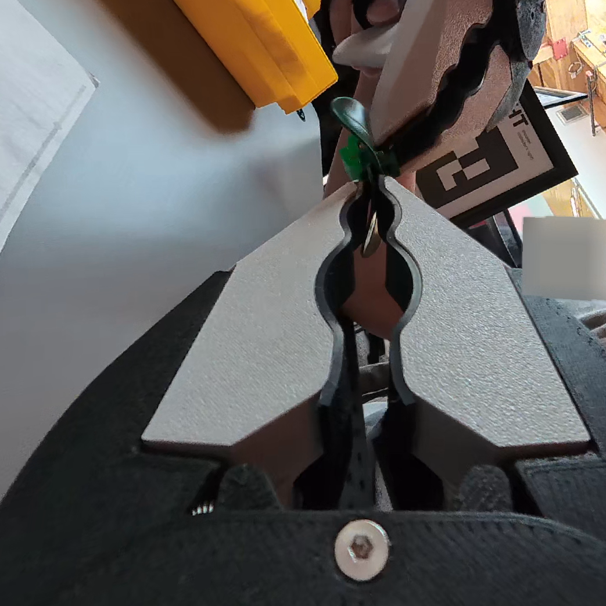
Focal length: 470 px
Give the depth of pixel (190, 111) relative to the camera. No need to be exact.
39 centimeters

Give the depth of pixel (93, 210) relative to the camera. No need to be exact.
27 centimeters

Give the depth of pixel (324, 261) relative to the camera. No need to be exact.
10 centimeters

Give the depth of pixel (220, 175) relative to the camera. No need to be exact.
40 centimeters

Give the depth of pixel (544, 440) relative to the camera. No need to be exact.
6 centimeters

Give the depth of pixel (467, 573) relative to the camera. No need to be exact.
5 centimeters

